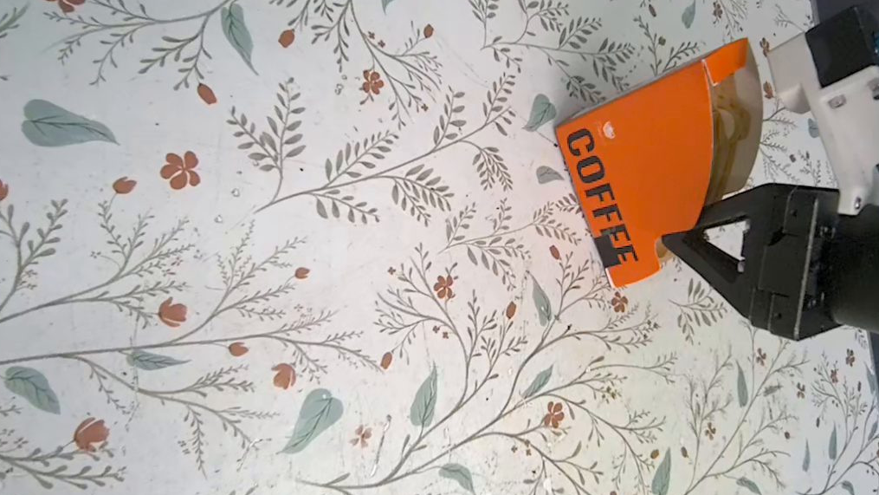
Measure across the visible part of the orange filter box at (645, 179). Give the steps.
Physical span ≈ 11.8 cm
Opposite edges: (582, 210), (760, 126)
Span in the image = √((760 − 582)² + (210 − 126)²) = 197 px
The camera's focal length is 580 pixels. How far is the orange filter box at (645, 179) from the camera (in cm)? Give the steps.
Depth = focal length × physical span / span in the image = 580 × 11.8 / 197 = 34.7 cm
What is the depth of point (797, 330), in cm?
26.8
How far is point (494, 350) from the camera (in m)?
0.350
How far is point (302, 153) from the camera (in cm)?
29.9
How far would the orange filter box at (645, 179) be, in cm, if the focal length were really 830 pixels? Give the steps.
Depth = focal length × physical span / span in the image = 830 × 11.8 / 197 = 49.7 cm
